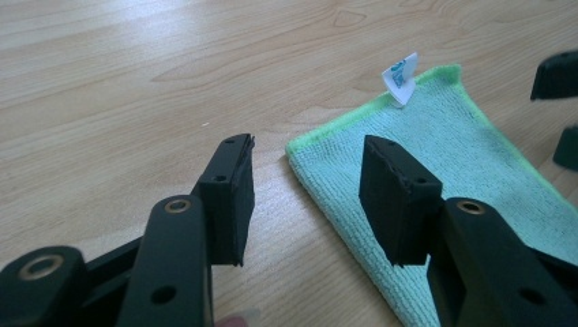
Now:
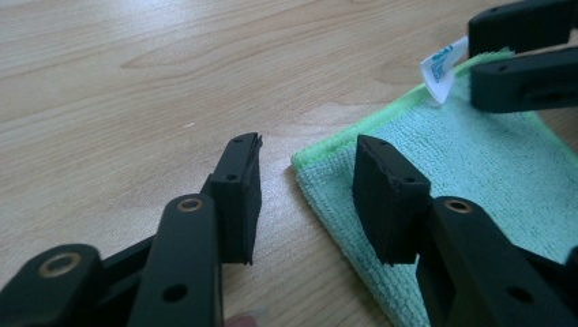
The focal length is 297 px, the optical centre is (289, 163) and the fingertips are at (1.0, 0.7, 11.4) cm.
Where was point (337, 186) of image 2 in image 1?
[321, 166]
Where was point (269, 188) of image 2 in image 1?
[267, 172]
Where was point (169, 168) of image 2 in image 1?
[191, 156]
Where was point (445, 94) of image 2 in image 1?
[406, 98]
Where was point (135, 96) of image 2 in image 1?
[162, 103]
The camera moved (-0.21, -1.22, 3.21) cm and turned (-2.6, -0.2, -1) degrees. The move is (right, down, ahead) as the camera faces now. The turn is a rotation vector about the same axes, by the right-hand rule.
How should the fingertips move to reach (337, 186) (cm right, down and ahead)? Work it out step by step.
Same point in image 1: (321, 166)
Lens distortion: small
Without the rotation = (321, 166) rotated by (2.6, 0.2, 1) degrees = (322, 153)
Shift in y = 153 - 186 = -33 px
Pixels from centre = 153 - 163 = -10 px
Depth = (focal length * move down - pixels from centre * move ahead) / shift = (297 * (-1.22) - (-10) * 3.21) / (-33) = (-362.34 - (-32.1)) / (-33) = -330.24 / (-33) = 10.0 cm
Right of the camera = (x - centre x) * depth / focal length = (337 - 289) * 10.0 / 297 = 1.6 cm
Down from the camera = (y - centre y) * depth / focal length = (186 - 163) * 10.0 / 297 = 0.8 cm
From the fingertips = (right, down, depth) - fingertips = (1.6, 0.8, 10.0) - (1.0, 0.7, 11.4) = (0.6, 0.1, -1.4) cm
Would the fingertips close on that exact spot? yes
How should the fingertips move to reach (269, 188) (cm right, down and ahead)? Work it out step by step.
Same point in image 1: (267, 172)
Lens distortion: small
Without the rotation = (267, 172) rotated by (2.6, 0.2, 1) degrees = (268, 158)
Shift in y = 158 - 188 = -30 px
Pixels from centre = 158 - 163 = -5 px
Depth = (focal length * move down - pixels from centre * move ahead) / shift = (297 * (-1.22) - (-5) * 3.21) / (-30) = (-362.34 - (-16.05)) / (-30) = -346.29 / (-30) = 11.5 cm
Right of the camera = (x - centre x) * depth / focal length = (269 - 289) * 11.5 / 297 = -0.8 cm
Down from the camera = (y - centre y) * depth / focal length = (188 - 163) * 11.5 / 297 = 1.0 cm
From the fingertips = (right, down, depth) - fingertips = (-0.8, 1.0, 11.5) - (1.0, 0.7, 11.4) = (-1.8, 0.3, 0.1) cm
Would the fingertips close on that exact spot? yes
